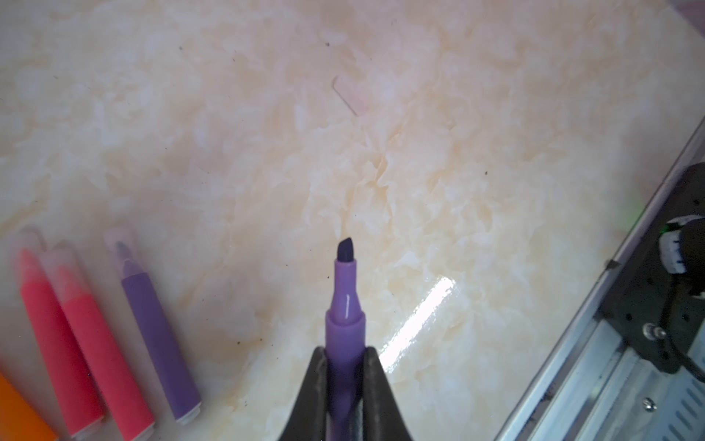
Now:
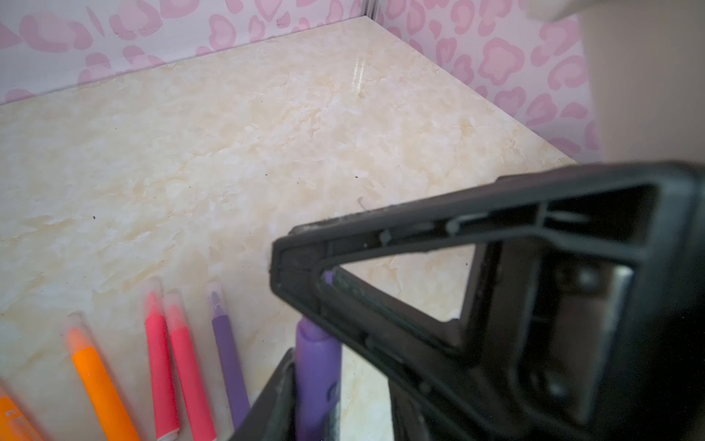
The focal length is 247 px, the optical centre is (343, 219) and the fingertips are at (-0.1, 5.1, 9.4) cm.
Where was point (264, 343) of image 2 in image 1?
[205, 303]
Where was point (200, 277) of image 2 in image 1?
[99, 220]
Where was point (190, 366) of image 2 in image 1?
[99, 343]
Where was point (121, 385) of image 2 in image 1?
[13, 371]
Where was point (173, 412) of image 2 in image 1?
[89, 399]
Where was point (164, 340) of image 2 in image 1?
[55, 314]
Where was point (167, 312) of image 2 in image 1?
[53, 277]
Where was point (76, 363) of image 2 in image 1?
out of view
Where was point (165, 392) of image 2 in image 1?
[71, 377]
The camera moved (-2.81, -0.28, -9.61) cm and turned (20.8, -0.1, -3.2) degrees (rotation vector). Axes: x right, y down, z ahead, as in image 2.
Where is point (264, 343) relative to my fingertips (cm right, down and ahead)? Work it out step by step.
Same point in image 1: (205, 303)
Lens distortion: small
Corrected for the turn = (205, 303) rotated by (-20.8, 0.1, 3.2) degrees = (167, 412)
Disparity in x = 167 − 264 = -97 px
Pixels from centre = 167 − 343 = -176 px
Depth = (focal length × move right − pixels from centre × move ahead) / disparity = (247 × (-2.81) − (-176) × (-9.61)) / (-97) = (-694.07 − 1691.36) / (-97) = -2385.43 / (-97) = 24.6 cm
Right of the camera ≈ -7.8 cm
Down from the camera ≈ 11.5 cm
Offset = (right, down, depth) − fingertips = (-7.8, 11.5, 24.6) − (-0.1, 5.1, 9.4) = (-7.7, 6.4, 15.2) cm
Would closing now pinch that exact spot? no
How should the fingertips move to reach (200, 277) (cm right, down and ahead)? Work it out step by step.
Same point in image 1: (99, 220)
Lens distortion: small
Corrected for the turn = (99, 220) rotated by (-20.8, 0.1, 3.2) degrees = (83, 299)
Disparity in x = 83 − 200 = -117 px
Pixels from centre = 83 − 343 = -260 px
Depth = (focal length × move right − pixels from centre × move ahead) / disparity = (247 × (-2.81) − (-260) × (-9.61)) / (-117) = (-694.07 − 2498.6) / (-117) = -3192.67 / (-117) = 27.3 cm
Right of the camera ≈ -15.7 cm
Down from the camera ≈ 5.9 cm
Offset = (right, down, depth) − fingertips = (-15.7, 5.9, 27.3) − (-0.1, 5.1, 9.4) = (-15.6, 0.8, 17.9) cm
Would closing now pinch that exact spot? no
